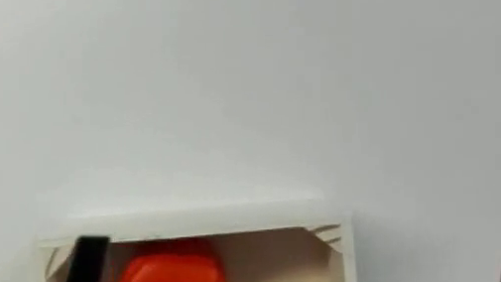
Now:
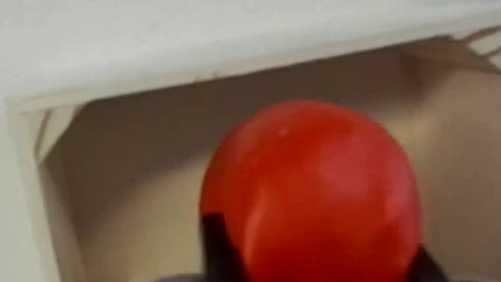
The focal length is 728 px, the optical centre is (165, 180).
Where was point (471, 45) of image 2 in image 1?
[317, 234]
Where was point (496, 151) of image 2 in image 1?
out of view
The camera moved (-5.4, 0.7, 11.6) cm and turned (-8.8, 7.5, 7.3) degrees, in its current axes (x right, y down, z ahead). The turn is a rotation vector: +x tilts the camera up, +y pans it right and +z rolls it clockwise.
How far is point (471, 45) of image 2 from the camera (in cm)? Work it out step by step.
Same point in image 1: (317, 234)
Lens distortion: small
Without the rotation = (317, 234) rotated by (8.8, -7.5, -7.3) degrees = (218, 109)
Shift in x = 218 - 471 = -253 px
Pixels from centre = 218 - 165 = 53 px
Depth = (focal length * move right - pixels from centre * move ahead) / shift = (728 * (-5.4) - 53 * 11.6) / (-253) = (-3931.2 - 614.8) / (-253) = -4546 / (-253) = 18.0 cm
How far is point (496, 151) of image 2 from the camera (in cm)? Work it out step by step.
Same point in image 1: out of view, so can't triangulate
Depth by eye: about 20.1 cm
